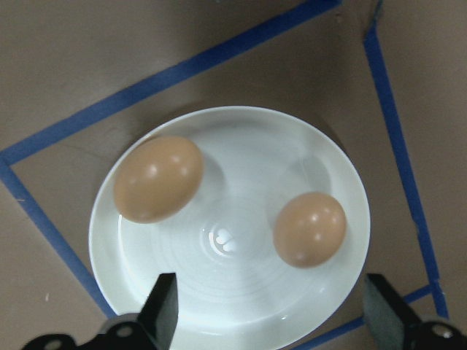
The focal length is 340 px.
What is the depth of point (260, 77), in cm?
20.7
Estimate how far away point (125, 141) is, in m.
0.209
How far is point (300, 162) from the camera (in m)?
0.221
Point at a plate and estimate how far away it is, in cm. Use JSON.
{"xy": [244, 299], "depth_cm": 25.3}
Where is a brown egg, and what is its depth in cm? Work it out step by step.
Location: (157, 179)
Edges: (122, 214), (193, 143)
Size in the image = √((193 - 122)² + (214 - 143)²) = 100 px
Actual size ≈ 5.7 cm
Distance = focal length × actual size / size in the image = 340 × 5.7 / 100 = 19.4 cm
